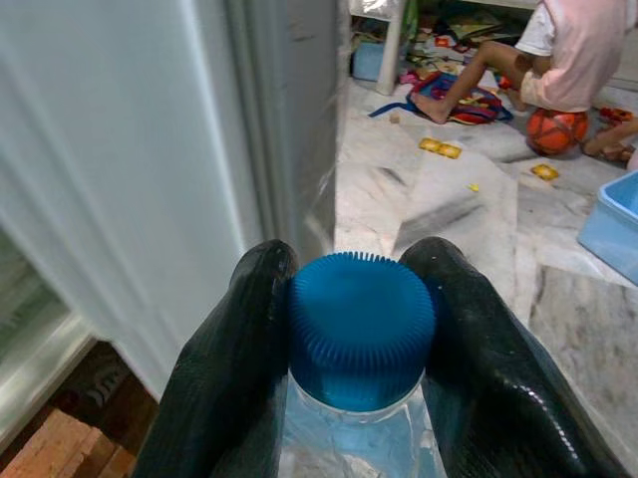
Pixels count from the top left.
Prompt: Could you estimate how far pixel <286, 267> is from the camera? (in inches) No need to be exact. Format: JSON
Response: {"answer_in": 3}

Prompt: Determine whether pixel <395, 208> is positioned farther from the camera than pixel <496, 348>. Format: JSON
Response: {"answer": true}

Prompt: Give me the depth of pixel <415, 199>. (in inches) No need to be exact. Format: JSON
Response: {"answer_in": 48}

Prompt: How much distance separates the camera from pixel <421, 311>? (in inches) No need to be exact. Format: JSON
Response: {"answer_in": 3}

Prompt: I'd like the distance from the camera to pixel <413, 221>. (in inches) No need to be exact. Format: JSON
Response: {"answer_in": 45}

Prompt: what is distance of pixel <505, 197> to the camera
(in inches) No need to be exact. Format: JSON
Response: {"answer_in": 49}

